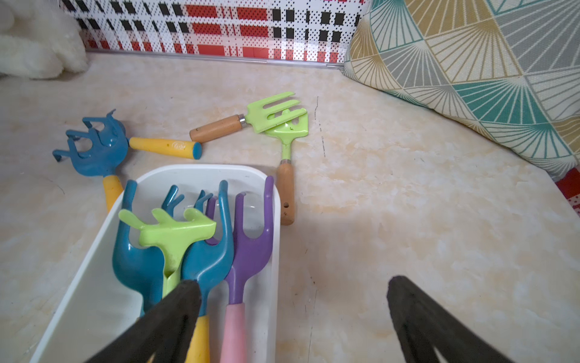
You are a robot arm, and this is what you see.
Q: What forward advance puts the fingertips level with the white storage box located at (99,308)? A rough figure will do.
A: Approx. 0.05 meters.
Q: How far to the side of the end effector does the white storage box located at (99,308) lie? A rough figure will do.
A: 0.17 meters left.
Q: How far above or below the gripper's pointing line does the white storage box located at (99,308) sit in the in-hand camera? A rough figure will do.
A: 0.09 meters down.
